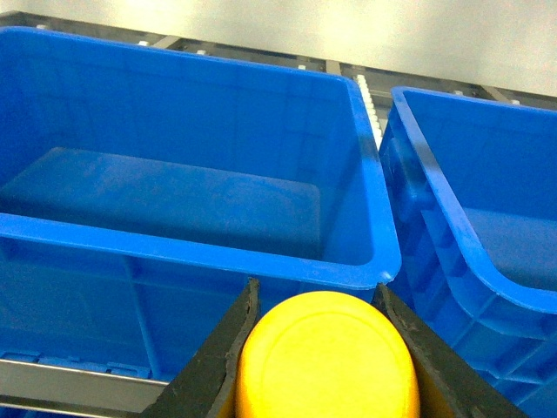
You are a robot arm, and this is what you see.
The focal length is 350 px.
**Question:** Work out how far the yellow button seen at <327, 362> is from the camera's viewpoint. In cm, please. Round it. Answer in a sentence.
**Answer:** I'd say 7 centimetres.

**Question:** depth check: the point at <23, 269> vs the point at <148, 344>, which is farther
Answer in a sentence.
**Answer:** That would be the point at <148, 344>.

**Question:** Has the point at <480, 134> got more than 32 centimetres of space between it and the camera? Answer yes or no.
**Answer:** yes

